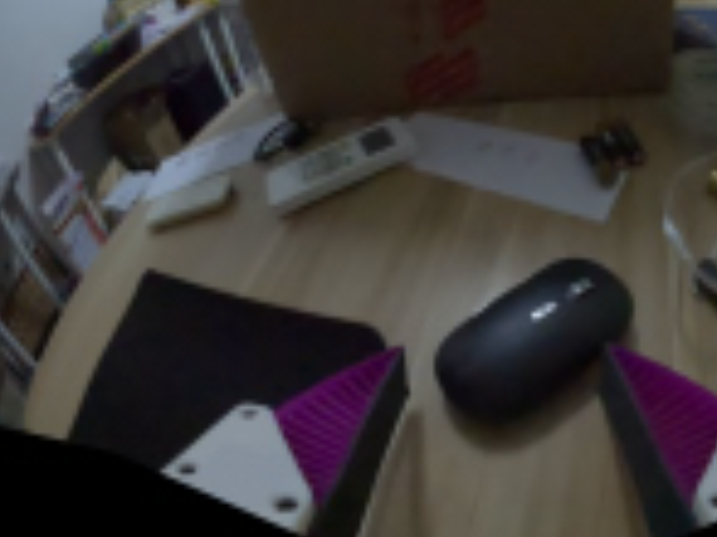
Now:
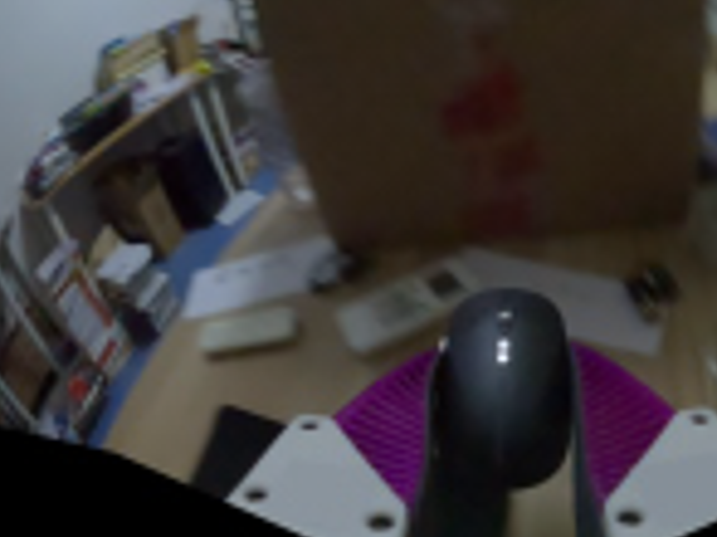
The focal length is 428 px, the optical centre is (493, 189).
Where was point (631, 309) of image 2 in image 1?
[585, 172]
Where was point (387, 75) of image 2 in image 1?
out of view
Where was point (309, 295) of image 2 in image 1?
[251, 163]
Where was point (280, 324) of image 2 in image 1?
[216, 190]
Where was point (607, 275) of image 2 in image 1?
[562, 137]
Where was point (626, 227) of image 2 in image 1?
[593, 93]
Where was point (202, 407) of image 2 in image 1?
[134, 278]
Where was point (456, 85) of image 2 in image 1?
out of view
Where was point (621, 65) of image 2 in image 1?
out of view
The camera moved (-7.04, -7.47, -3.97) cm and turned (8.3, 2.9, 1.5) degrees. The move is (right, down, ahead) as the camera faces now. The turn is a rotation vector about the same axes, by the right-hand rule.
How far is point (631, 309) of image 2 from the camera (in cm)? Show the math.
In image 1: (585, 172)
Lens distortion: too large to triangulate
Estimated depth: about 35.2 cm
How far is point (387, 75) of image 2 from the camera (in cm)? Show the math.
In image 1: out of view, so can't triangulate
Estimated depth: about 35.2 cm
